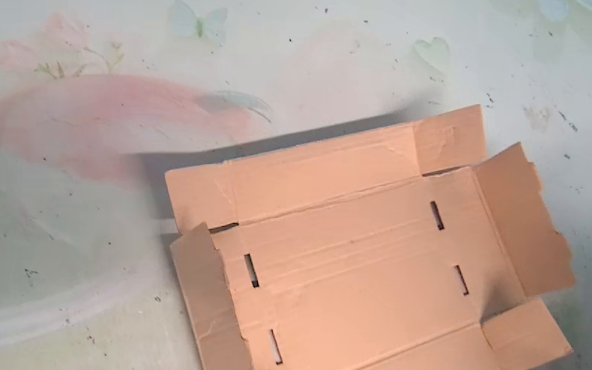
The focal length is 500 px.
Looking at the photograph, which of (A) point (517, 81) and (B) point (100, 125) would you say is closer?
(B) point (100, 125)

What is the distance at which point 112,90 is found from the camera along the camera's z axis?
1.088 feet

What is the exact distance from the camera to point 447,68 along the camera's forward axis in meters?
0.447

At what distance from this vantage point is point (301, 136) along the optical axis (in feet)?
1.207

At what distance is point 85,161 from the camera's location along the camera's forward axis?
0.305 metres

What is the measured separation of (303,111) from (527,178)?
6.33 inches

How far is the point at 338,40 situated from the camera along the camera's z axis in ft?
1.376

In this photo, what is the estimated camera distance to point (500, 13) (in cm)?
50.0

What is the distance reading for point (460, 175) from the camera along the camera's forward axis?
398mm

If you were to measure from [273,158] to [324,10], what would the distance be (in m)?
0.161

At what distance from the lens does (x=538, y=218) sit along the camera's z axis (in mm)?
365

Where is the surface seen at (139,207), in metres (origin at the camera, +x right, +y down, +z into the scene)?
(-0.099, 0.014, 0.304)

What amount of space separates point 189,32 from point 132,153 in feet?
0.338

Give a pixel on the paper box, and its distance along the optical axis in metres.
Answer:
(360,286), 0.329 metres

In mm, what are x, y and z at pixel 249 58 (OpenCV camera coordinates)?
(-37, -85, 381)

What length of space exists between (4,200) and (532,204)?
1.124 ft

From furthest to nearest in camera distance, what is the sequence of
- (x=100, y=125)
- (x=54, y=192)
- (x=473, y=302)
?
(x=473, y=302) → (x=100, y=125) → (x=54, y=192)

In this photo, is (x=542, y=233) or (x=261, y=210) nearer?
(x=261, y=210)
